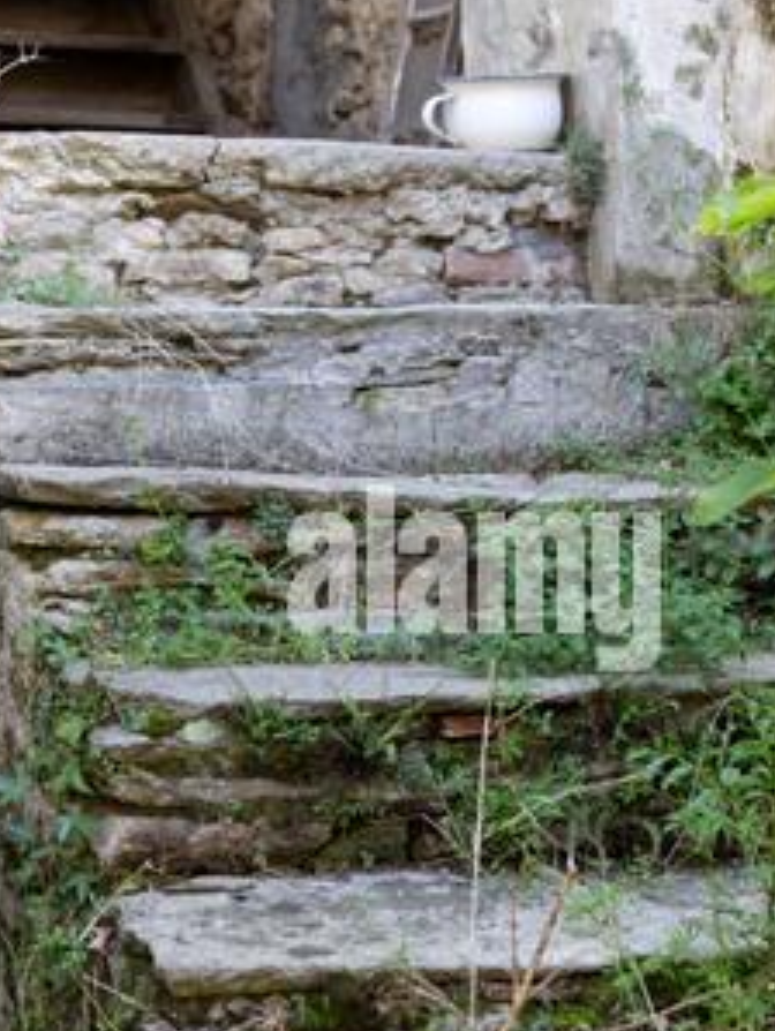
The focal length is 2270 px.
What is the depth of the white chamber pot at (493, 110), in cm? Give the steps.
Edge pixels: (421, 120), (566, 112)
Physical span ≈ 31.1 cm
Span in pixels = √((566 - 421)² + (120 - 112)²) = 145 px
Depth = focal length · physical span / span in pixels = 2270 · 31.1 / 145 = 486.9 cm
